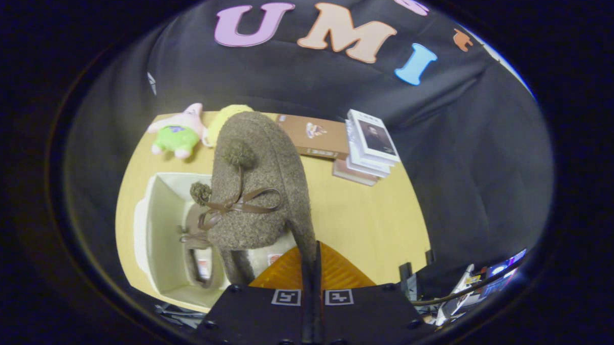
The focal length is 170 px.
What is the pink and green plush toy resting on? the table
How far into the scene is the yellow wooden table @ (362, 220), counting from the camera? Give it in centimeters. 47.6 centimeters
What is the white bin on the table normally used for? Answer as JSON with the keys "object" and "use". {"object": "white bin", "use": "holding and storing things"}
Depth estimate for pixel (219, 89), please. Give it in centimeters. 64.5 centimeters
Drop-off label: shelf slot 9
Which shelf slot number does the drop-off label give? slot 9
Depth estimate for the flat brown cardboard box @ (314, 134), please. Give it in centimeters. 55.7 centimeters
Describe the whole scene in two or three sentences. A fisheye view looks down on a light wooden table holding a white bin, a small pink and green plush toy, a brown box and a stack of books or boxes. A pair of grey-brown slippers or boots with pom-poms and bows is in view, one held up in front of the camera and the other in the bin. Behind the table is a dark cloth with large colourful letters on it.
